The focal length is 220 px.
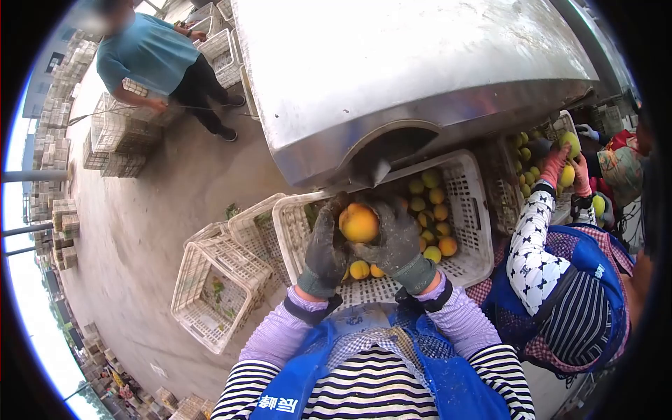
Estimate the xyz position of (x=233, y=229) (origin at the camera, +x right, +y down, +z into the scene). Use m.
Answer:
(-0.508, 0.112, 1.032)

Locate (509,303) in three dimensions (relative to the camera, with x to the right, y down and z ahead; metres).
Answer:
(0.395, 0.211, 0.314)

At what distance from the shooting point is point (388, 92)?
178mm

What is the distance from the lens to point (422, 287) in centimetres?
28.7

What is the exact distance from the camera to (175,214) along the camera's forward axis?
1694 mm

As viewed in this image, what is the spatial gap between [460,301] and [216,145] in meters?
1.802

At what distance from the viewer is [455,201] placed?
0.605 metres

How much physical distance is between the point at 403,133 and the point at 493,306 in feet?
1.514

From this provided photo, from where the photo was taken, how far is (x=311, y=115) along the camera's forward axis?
18.9 centimetres

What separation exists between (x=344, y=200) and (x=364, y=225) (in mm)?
55

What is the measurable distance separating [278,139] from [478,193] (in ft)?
1.658

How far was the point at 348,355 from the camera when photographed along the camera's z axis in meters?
0.222

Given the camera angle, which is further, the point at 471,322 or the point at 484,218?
the point at 484,218

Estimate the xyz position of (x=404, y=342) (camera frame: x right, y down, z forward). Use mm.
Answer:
(103, 188, 244)

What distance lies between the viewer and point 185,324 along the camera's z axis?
2.735 ft

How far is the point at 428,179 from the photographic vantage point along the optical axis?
2.236 ft

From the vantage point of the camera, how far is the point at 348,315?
0.410 metres

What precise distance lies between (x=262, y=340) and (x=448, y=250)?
599 mm

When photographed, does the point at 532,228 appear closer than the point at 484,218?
Yes

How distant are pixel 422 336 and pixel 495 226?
604mm
